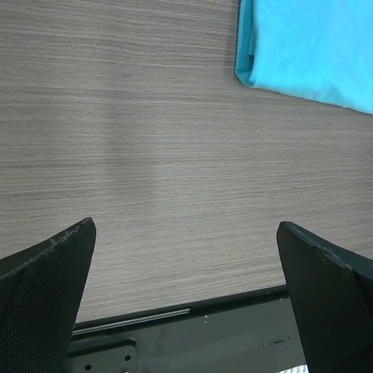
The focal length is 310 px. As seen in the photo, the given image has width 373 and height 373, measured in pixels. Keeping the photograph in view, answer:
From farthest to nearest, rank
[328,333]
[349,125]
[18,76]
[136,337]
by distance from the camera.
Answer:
[349,125]
[136,337]
[18,76]
[328,333]

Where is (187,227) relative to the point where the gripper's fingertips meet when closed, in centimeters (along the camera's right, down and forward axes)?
(0.0, 2.6, 19.0)

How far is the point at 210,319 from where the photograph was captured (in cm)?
36.2

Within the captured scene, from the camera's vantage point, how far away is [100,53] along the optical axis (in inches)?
11.31

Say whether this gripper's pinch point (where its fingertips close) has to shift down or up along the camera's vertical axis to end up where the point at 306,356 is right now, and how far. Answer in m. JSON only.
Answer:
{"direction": "down", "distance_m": 0.045}

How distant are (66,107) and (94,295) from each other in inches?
7.40

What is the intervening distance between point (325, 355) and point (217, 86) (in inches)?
11.21

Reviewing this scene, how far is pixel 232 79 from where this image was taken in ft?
1.099

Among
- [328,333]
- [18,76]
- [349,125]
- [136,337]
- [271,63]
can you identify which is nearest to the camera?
[328,333]

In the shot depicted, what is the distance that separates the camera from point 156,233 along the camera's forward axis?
1.076ft

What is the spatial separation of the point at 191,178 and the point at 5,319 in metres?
0.265

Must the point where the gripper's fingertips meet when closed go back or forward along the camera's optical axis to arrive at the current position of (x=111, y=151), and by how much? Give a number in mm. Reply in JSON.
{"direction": "forward", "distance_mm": 153}

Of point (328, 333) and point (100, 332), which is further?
point (100, 332)

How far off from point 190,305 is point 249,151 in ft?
0.630

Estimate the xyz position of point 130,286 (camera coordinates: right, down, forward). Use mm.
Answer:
(-59, 107, 326)

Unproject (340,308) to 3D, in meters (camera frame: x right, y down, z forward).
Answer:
(0.045, 0.035, 0.087)

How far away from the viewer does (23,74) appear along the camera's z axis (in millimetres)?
269

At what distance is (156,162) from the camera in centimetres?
31.8

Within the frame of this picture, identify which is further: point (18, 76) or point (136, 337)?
point (136, 337)

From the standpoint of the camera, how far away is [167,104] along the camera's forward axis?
314 millimetres

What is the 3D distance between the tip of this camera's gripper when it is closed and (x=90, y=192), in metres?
0.179

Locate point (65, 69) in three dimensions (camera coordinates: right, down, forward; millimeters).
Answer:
(-110, -106, 279)

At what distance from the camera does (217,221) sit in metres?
0.350

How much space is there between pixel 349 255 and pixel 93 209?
0.252 metres

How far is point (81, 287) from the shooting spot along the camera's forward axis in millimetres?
130

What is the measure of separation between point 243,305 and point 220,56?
0.968 feet
